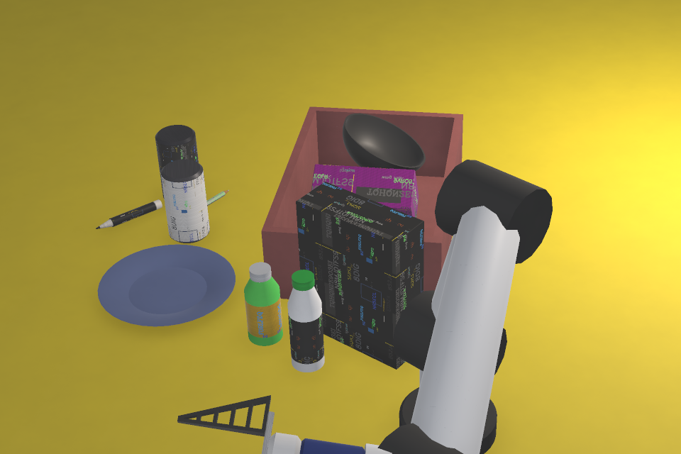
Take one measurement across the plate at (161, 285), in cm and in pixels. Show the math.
Real span ~ 20.5 cm
Endpoints: (98, 285), (234, 285)
Apparent span = 234 - 98 = 136 px
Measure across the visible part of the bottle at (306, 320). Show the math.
Real span ~ 4.5 cm
Endpoints: (289, 321), (322, 320)
Apparent span = sqrt((322 - 289)**2 + (321 - 320)**2) = 33 px
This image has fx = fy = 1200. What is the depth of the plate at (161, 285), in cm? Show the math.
Distance = focal length * real span / apparent span = 1200 * 20.5 / 136 = 180.9 cm
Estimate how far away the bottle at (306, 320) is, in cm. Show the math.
Distance = focal length * real span / apparent span = 1200 * 4.5 / 33 = 163.6 cm
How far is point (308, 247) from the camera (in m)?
1.648
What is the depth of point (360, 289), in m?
1.618
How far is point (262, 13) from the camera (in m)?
2.661
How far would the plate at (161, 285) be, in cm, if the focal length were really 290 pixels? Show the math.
Distance = focal length * real span / apparent span = 290 * 20.5 / 136 = 43.7 cm
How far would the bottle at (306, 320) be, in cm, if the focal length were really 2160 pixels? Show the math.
Distance = focal length * real span / apparent span = 2160 * 4.5 / 33 = 294.5 cm
